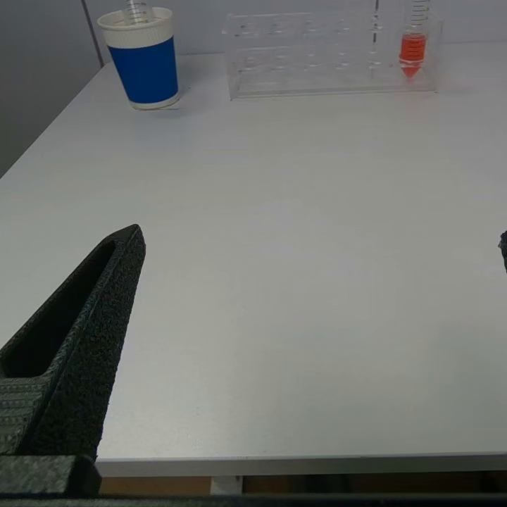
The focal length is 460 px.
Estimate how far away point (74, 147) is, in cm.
47.0
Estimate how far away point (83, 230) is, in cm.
36.1
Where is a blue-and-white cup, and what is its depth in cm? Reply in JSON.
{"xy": [146, 59], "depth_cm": 48.7}
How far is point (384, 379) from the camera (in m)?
0.242
